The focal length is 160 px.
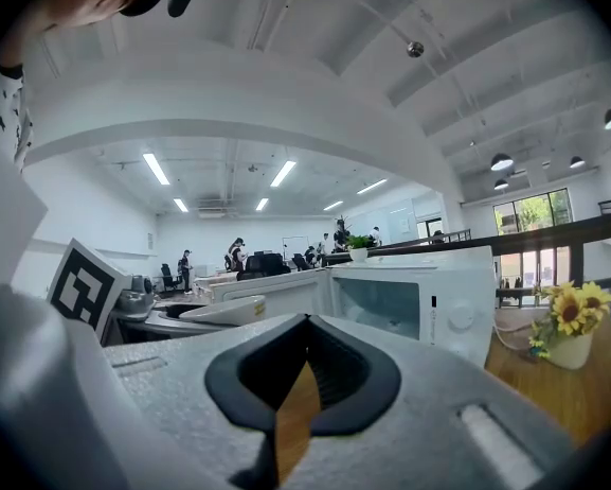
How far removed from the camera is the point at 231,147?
9.274 ft

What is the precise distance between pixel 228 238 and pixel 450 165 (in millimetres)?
7370

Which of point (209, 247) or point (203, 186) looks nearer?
point (203, 186)

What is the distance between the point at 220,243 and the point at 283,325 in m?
5.564

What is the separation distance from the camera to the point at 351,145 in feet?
5.197

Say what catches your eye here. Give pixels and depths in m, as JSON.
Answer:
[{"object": "white microwave", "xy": [409, 302], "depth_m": 0.493}]

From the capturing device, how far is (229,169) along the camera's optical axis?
11.405 ft

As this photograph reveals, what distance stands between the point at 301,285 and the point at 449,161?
562.1cm

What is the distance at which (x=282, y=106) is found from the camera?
123.1 centimetres

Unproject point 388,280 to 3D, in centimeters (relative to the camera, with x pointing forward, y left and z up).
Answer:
(32.9, -18.4, -8.1)

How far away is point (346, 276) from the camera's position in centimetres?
44.9

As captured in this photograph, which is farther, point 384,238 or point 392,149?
point 384,238

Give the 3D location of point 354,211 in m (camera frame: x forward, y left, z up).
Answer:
(5.201, -1.650, 1.131)

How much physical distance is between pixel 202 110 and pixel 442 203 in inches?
201.26

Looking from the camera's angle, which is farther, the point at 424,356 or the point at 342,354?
the point at 342,354

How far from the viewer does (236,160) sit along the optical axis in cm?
324.8

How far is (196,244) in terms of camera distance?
15.429ft

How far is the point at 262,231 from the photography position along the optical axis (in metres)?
5.076
